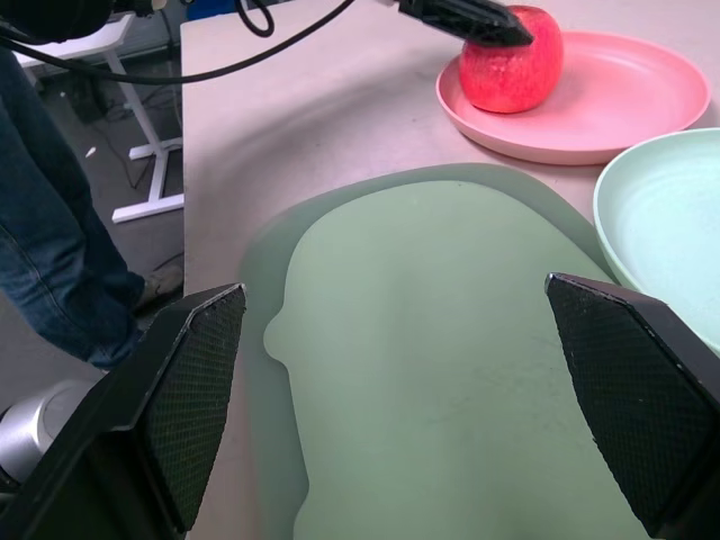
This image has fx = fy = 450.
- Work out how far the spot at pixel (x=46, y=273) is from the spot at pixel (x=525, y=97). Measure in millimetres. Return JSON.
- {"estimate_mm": 906}
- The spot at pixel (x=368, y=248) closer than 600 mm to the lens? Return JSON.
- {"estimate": true}
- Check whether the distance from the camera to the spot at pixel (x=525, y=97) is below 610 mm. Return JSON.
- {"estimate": true}
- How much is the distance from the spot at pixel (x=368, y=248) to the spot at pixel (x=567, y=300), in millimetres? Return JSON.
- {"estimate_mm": 180}
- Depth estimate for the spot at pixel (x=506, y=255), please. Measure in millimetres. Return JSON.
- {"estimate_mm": 248}
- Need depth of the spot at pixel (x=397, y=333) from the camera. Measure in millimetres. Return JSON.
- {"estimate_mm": 225}
